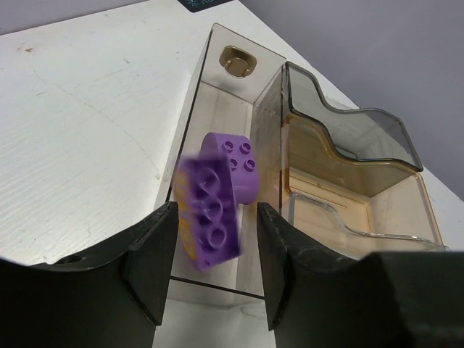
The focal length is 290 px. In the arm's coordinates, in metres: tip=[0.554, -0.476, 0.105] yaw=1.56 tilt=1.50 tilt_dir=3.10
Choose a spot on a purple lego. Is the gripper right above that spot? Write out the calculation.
Purple lego: pixel (235, 146)
Where the gripper would land: (216, 208)
Offset right in the image: about 0.029 m
Offset up in the image: about 0.081 m
Image right, in the arm's axes = (cos(yaw), sin(yaw)) = (cos(1.56), sin(1.56)) = (0.011, 1.000)
Image up, in the arm's axes = (-sin(yaw), cos(yaw)) = (-1.000, 0.011)
Move = offset right * image right + offset up * image up = 0.029 * (0.011, 1.000) + 0.081 * (-1.000, 0.011) = (-0.081, 0.030) m
New position = tip + move = (0.554, -0.476) + (-0.081, 0.030) = (0.473, -0.446) m
Length of the move = sqrt((-0.081)^2 + 0.030^2) = 0.086 m
Lined up (within 0.02 m)? 0.086 >= 0.02, so no
